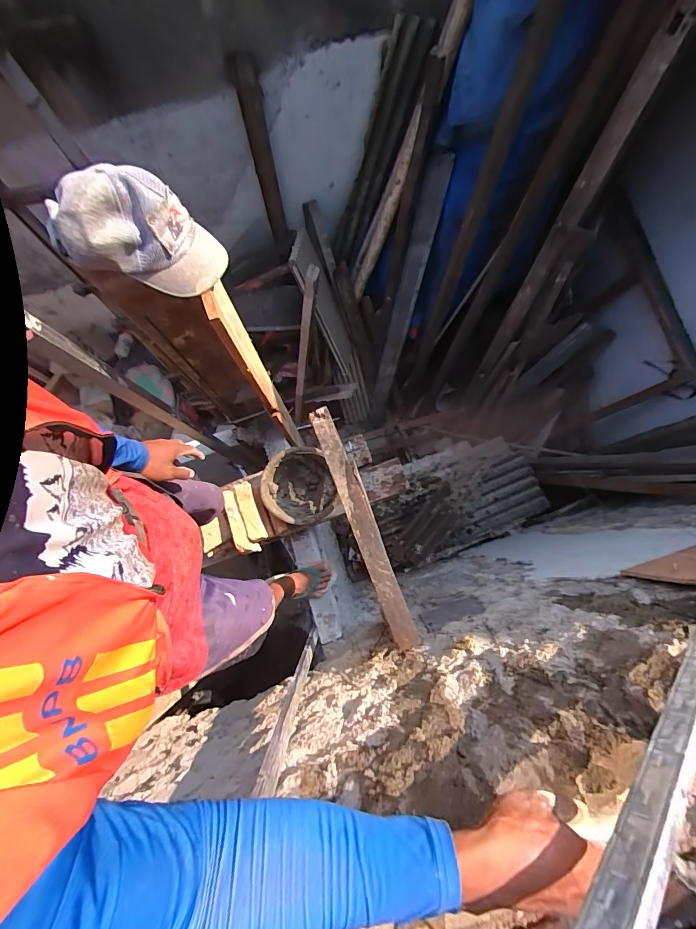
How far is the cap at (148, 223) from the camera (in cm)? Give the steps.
Edges: (45, 202), (229, 258)
Actual size ~ 32.1 cm
Size in the image = sqrt((229 - 45)**2 + (258 - 202)**2) = 192 px
Focal length ~ 390 px
Depth = focal length * actual size / size in the image = 390 * 32.1 / 192 = 65.2 cm
